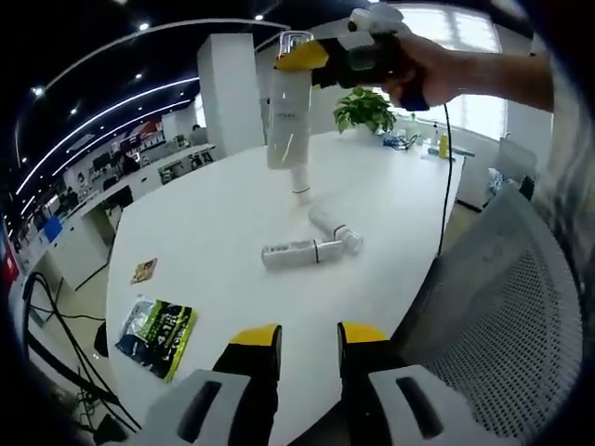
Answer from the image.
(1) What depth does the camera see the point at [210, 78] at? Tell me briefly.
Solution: Depth: 182.4 centimeters.
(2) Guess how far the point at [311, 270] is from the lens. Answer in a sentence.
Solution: The point at [311, 270] sits about 28.4 centimeters away.
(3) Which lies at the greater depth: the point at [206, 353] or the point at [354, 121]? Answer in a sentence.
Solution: The point at [354, 121] is further.
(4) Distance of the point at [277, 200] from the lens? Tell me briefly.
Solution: About 48.6 centimeters.
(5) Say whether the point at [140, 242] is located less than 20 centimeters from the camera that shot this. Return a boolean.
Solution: false
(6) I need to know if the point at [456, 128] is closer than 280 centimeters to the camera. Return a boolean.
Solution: true
